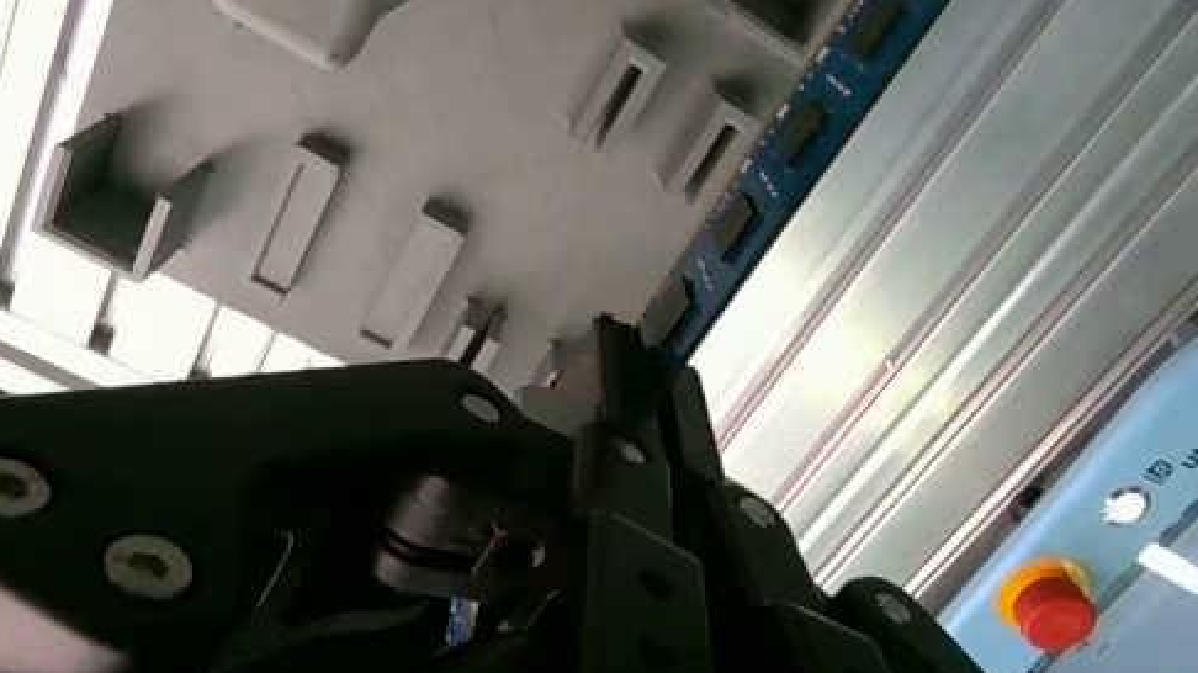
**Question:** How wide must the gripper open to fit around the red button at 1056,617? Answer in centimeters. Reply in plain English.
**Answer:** The red button at 1056,617 is approximately 2.8cm in width.

